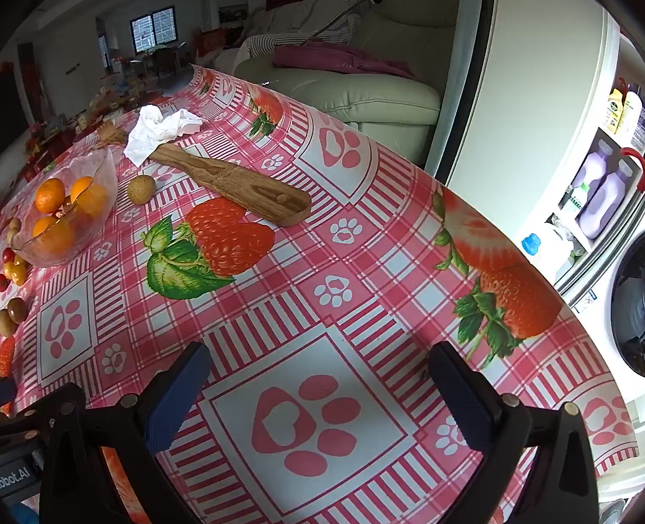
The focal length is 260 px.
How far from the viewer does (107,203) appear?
5.84 inches

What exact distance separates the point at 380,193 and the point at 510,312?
0.10 m

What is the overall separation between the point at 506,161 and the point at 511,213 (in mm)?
133

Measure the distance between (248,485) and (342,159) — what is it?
0.19m

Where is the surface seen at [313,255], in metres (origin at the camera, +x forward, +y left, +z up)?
(0.145, 0.005, 0.004)

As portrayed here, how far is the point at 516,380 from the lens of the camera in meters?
0.09

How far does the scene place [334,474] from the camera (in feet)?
0.26

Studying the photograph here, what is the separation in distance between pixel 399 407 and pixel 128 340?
0.14 metres

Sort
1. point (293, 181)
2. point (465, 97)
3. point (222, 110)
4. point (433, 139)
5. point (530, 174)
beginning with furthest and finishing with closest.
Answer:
point (433, 139)
point (465, 97)
point (530, 174)
point (222, 110)
point (293, 181)

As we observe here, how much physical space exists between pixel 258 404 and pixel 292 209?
0.11 meters

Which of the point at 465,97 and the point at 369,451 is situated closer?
the point at 369,451

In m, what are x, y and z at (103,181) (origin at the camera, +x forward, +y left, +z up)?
(0.139, 0.168, 0.064)

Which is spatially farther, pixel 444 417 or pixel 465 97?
pixel 465 97

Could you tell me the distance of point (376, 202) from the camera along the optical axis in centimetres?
14.9

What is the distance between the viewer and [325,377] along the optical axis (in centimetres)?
10.6

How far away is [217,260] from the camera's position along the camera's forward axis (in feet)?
0.47

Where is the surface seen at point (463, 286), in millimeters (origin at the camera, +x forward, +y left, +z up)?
(117, -71, -12)

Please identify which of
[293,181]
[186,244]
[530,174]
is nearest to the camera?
[186,244]

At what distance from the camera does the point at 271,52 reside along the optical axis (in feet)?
3.10

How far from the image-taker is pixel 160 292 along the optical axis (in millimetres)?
128

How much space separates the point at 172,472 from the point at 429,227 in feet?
0.58

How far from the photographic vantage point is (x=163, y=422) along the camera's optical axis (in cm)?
6.0

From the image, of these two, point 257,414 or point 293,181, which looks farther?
point 293,181
